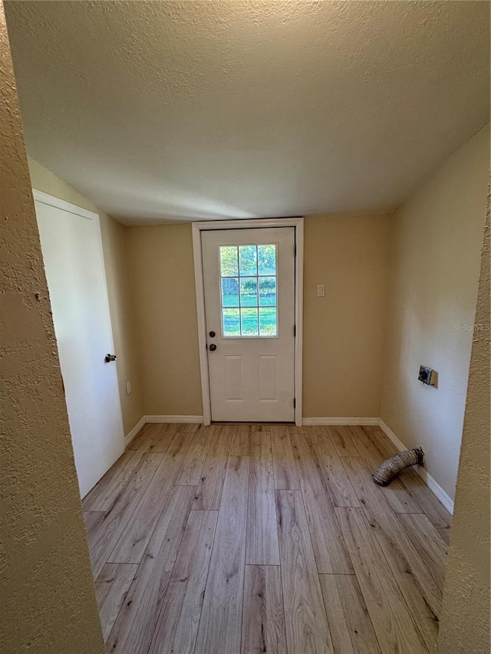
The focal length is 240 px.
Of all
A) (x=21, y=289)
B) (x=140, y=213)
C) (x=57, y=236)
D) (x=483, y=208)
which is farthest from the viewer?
(x=140, y=213)

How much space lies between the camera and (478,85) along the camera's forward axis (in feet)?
3.23

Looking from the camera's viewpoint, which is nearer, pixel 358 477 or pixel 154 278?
pixel 358 477

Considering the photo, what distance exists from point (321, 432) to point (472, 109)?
238 centimetres

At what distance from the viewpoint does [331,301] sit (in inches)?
90.6

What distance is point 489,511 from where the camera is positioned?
599 millimetres

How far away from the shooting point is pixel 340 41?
32.7 inches

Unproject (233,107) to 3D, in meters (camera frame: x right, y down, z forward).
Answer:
(-0.05, -0.97, 1.06)

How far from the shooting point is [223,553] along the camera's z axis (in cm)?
128

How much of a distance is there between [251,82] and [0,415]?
1333mm

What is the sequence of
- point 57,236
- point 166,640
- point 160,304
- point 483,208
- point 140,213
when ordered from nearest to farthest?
point 166,640, point 483,208, point 57,236, point 140,213, point 160,304

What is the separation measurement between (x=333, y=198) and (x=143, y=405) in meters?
2.65

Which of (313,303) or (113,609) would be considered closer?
(113,609)

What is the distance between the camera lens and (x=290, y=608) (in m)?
1.05

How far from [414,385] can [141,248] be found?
265cm

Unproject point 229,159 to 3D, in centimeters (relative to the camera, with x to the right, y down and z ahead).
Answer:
(-10, -97, 140)

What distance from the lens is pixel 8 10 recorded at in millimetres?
718

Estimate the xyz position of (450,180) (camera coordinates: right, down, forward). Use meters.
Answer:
(1.22, -0.87, 1.44)

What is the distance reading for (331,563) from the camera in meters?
1.22

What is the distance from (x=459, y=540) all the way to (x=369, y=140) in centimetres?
170

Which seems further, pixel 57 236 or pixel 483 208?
pixel 57 236

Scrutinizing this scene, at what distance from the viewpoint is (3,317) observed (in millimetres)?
463

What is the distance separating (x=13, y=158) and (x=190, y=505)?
1.86 metres
